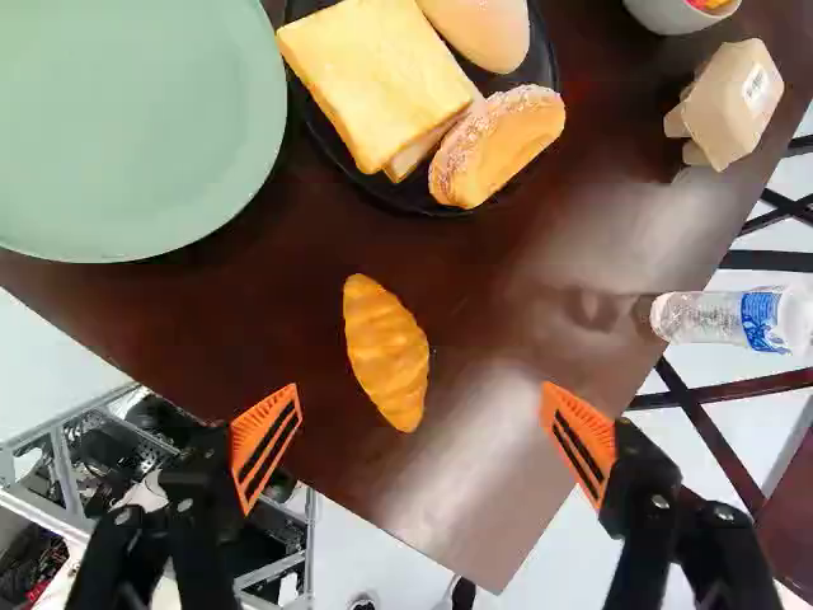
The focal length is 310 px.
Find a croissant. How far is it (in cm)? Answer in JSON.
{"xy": [385, 353], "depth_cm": 24.0}
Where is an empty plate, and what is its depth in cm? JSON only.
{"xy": [127, 127], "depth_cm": 21.2}
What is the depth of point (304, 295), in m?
0.262
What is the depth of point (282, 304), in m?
0.257
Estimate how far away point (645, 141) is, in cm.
35.8
